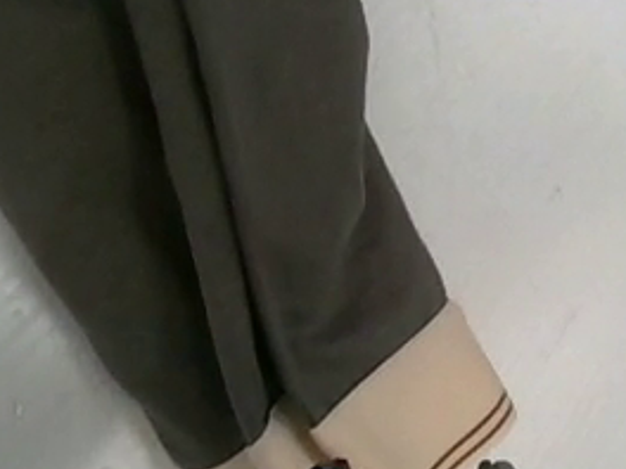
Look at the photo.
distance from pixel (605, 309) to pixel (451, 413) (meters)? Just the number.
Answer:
0.102
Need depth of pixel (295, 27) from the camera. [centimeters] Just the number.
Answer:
20.7
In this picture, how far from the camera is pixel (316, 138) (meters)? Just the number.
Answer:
0.205
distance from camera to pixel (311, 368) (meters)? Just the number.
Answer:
0.201
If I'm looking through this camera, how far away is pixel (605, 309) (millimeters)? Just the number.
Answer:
294
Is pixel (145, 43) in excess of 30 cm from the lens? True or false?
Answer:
false
